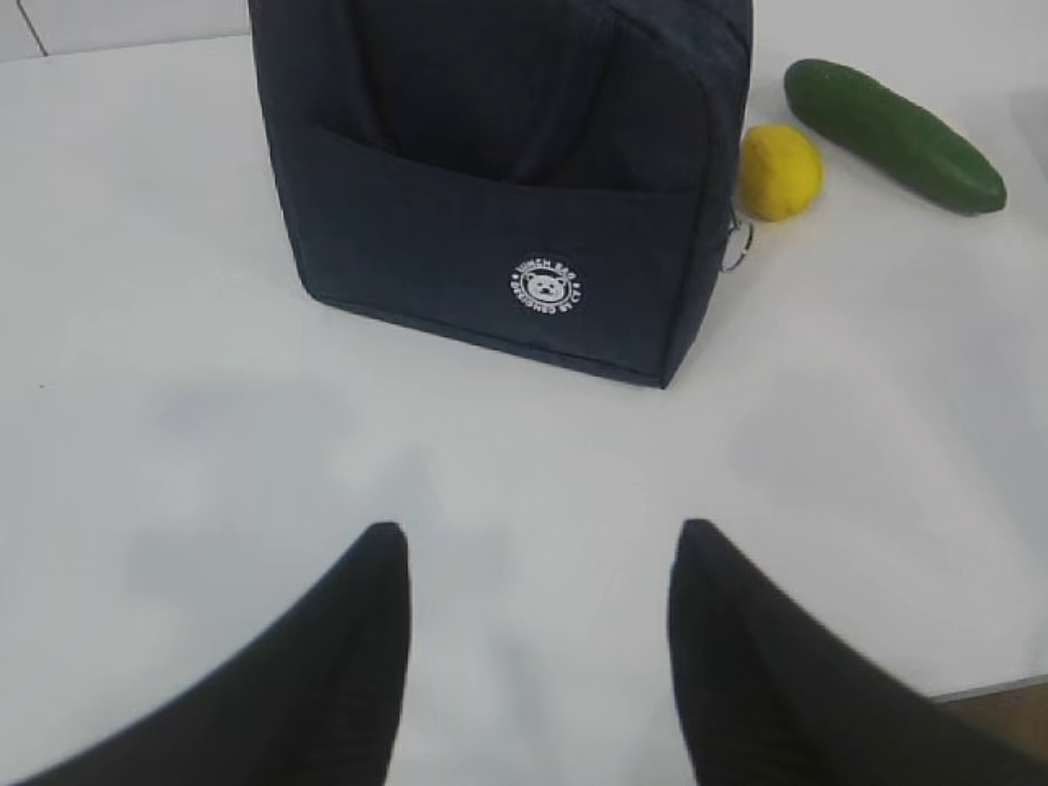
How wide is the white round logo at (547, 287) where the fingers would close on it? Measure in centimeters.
3.5
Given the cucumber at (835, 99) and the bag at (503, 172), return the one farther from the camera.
cucumber
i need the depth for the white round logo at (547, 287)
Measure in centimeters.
39.1
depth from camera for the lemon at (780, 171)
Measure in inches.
19.1
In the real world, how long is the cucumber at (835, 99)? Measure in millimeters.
164
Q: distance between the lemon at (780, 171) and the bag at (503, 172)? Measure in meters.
0.213
